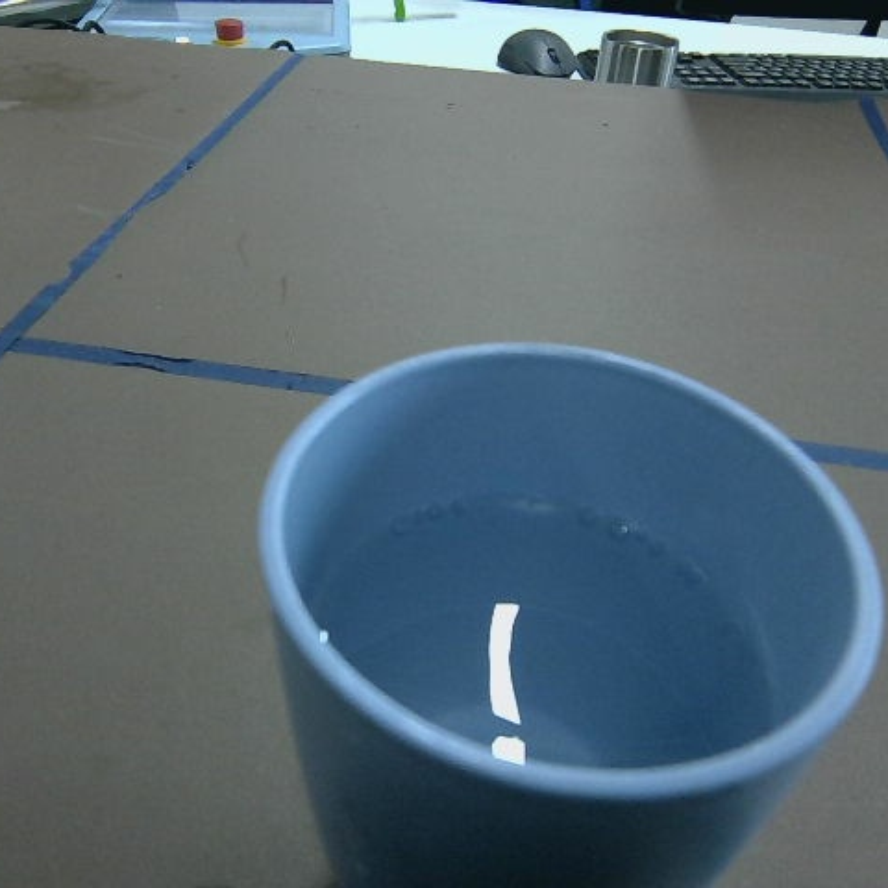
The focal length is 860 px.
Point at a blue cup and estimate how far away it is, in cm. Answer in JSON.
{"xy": [555, 735], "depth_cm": 18.3}
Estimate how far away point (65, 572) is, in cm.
23.8
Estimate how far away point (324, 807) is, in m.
0.139
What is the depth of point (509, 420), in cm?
14.7
